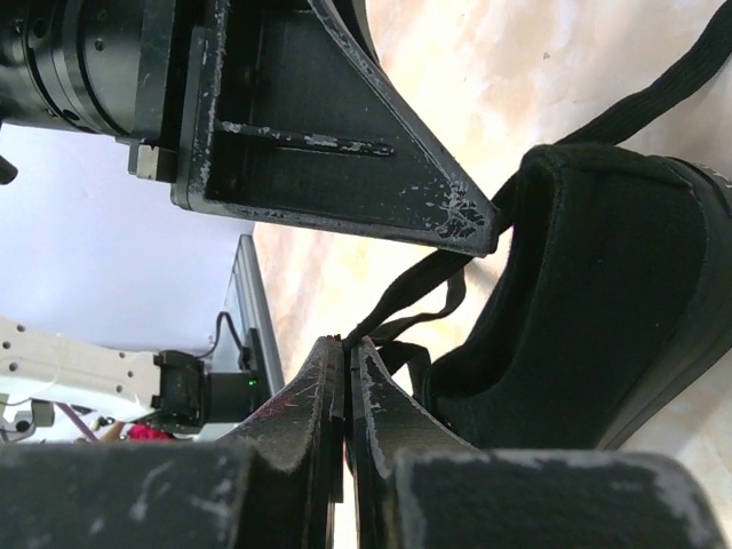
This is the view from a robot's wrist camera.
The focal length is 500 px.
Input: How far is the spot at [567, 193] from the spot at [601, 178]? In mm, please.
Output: 10 mm
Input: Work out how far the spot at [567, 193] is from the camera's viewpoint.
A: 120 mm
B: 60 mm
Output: A
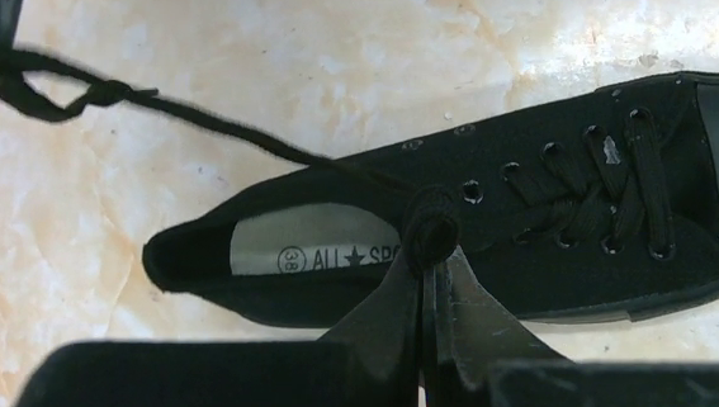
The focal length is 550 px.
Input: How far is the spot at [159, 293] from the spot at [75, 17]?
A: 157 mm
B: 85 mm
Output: A
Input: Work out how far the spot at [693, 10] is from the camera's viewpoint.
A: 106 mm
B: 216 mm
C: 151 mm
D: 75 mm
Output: B
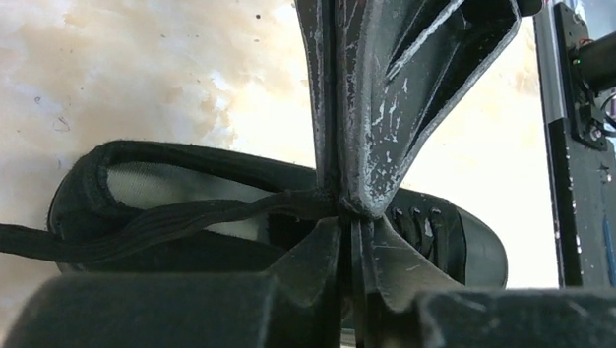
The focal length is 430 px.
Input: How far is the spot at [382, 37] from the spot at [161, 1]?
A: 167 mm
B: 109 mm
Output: A
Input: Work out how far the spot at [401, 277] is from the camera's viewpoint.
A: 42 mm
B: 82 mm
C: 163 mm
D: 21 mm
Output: B
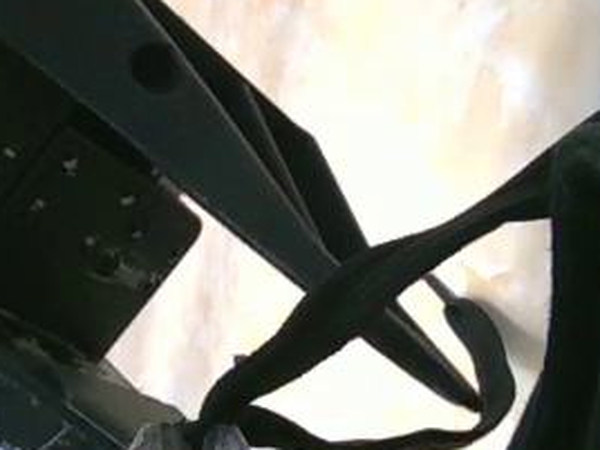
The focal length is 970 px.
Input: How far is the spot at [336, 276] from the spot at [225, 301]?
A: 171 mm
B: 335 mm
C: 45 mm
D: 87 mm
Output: B
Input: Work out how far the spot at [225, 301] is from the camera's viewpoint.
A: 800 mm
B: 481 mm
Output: B
